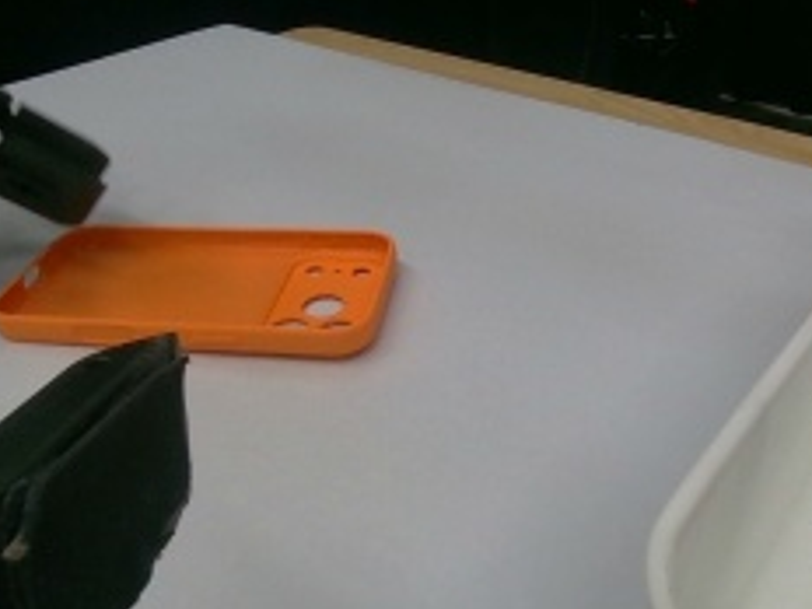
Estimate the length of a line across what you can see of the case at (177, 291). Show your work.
True span ≈ 15.6 cm
Opposite edges: (5, 288), (390, 295)
Span in the image = √((390 − 5)² + (295 − 288)²) = 385 px
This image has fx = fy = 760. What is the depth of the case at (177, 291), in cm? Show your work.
Distance from the camera = focal length × true span ÷ span in the image = 760 × 15.6 ÷ 385 = 30.8 cm
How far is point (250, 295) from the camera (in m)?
0.312
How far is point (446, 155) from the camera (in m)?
0.424
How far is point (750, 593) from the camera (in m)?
0.190
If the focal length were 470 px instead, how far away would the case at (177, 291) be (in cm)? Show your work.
Distance from the camera = focal length × true span ÷ span in the image = 470 × 15.6 ÷ 385 = 19.0 cm
